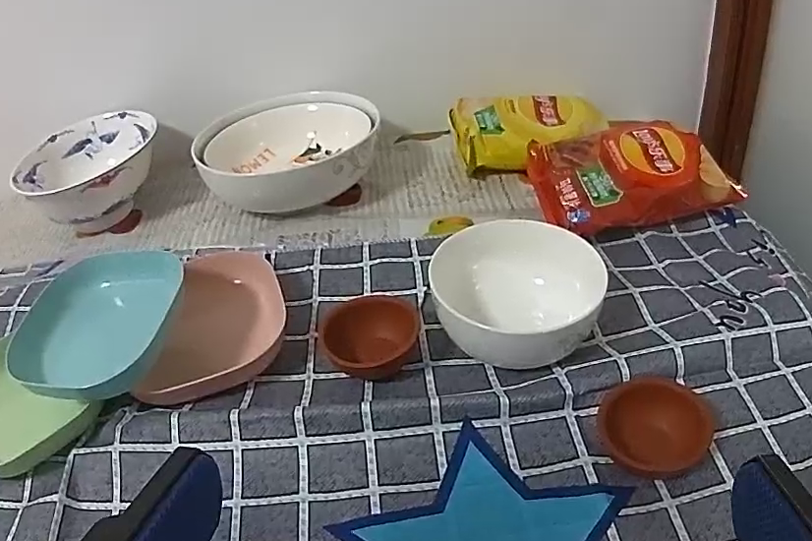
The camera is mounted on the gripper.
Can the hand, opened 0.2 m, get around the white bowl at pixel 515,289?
Yes

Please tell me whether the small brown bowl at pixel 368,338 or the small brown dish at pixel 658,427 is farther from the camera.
The small brown bowl

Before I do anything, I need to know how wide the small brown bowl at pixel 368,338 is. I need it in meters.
0.070 m

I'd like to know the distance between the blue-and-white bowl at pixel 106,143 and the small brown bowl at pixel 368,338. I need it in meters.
0.455 m

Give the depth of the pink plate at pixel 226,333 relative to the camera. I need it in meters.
0.442 m

